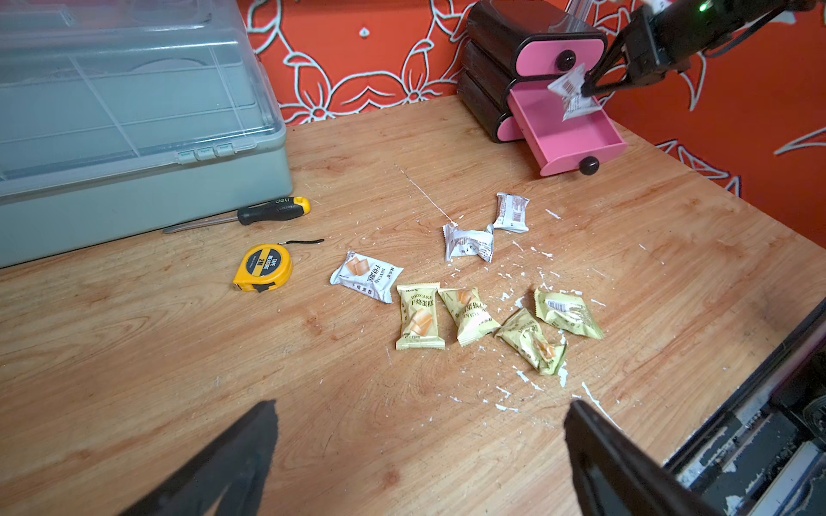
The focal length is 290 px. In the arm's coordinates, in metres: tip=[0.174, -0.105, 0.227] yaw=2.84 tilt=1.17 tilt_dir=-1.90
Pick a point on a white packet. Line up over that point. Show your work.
White packet: at (365, 274)
Spot straight below the gripper: (398, 474)
Offset right in the image ~ -0.049 m
Offset up in the image ~ 0.191 m
Image right, in the arm's axes = (cos(yaw), sin(yaw)) = (cos(2.84), sin(2.84)) = (-0.955, 0.297)
Image up, in the arm's axes = (-sin(yaw), cos(yaw)) = (-0.297, -0.955)
Move = offset right * image right + offset up * image up = -0.049 * (-0.955, 0.297) + 0.191 * (-0.297, -0.955) = (-0.010, -0.197) m
Goal = tip + move = (0.174, -0.105) + (-0.010, -0.197) = (0.164, -0.302) m
Length of the move = sqrt((-0.010)**2 + (-0.197)**2) = 0.197 m
Lined up to begin with (within 0.02 m)? 0.197 >= 0.02, so no
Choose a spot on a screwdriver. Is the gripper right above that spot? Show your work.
Screwdriver: at (285, 208)
Spot straight below the gripper: (398, 474)
Offset right in the image ~ -0.176 m
Offset up in the image ~ 0.290 m
Image right, in the arm's axes = (cos(yaw), sin(yaw)) = (cos(2.84), sin(2.84)) = (-0.955, 0.297)
Image up, in the arm's axes = (-sin(yaw), cos(yaw)) = (-0.297, -0.955)
Move = offset right * image right + offset up * image up = -0.176 * (-0.955, 0.297) + 0.290 * (-0.297, -0.955) = (0.082, -0.329) m
Goal = tip + move = (0.174, -0.105) + (0.082, -0.329) = (0.256, -0.434) m
Length of the move = sqrt(0.082**2 + (-0.329)**2) = 0.339 m
Lined up (within 0.02 m)? 0.339 >= 0.02, so no
